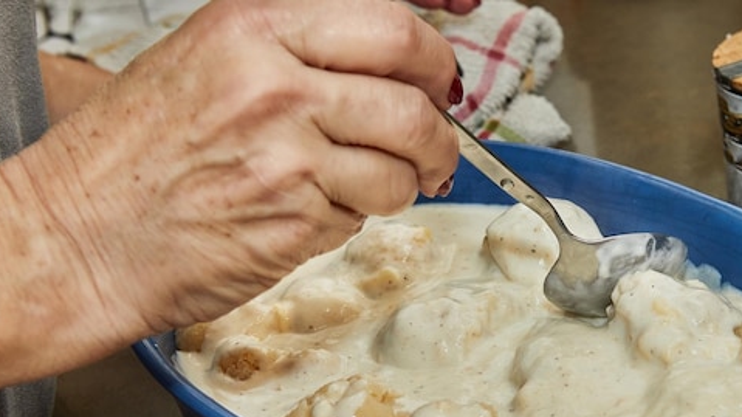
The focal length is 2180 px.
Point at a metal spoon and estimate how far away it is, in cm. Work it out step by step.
Pixel: (580, 256)
Edges: (446, 117), (676, 275)
Apparent span = √((676 − 446)² + (275 − 117)²) = 279 px
Real span ≈ 10.9 cm
Depth = focal length × real span ÷ apparent span = 2180 × 10.9 ÷ 279 = 85.2 cm
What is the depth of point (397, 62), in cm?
74.8
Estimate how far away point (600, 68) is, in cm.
120.1
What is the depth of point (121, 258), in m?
0.75
